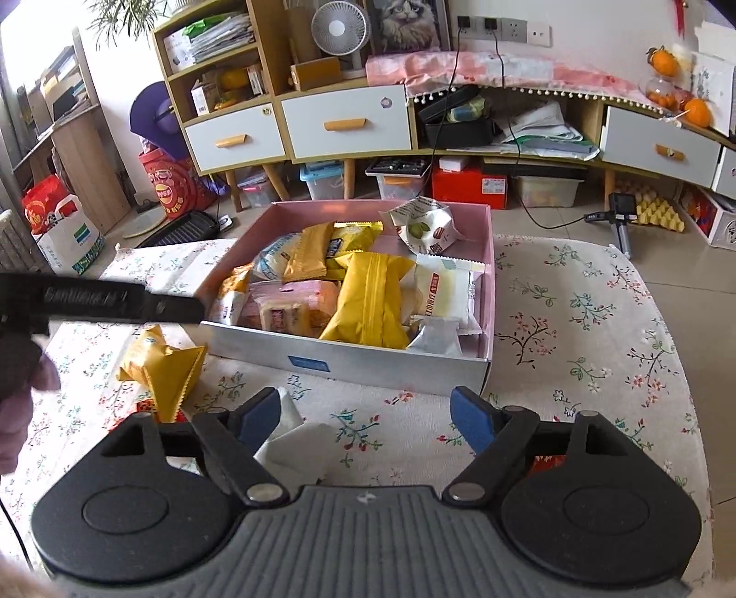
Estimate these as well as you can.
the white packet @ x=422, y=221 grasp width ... 5 centimeters
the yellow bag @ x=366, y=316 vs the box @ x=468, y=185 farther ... the box
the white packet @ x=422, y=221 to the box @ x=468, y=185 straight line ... 72 centimeters
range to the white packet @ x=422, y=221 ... 30 centimeters
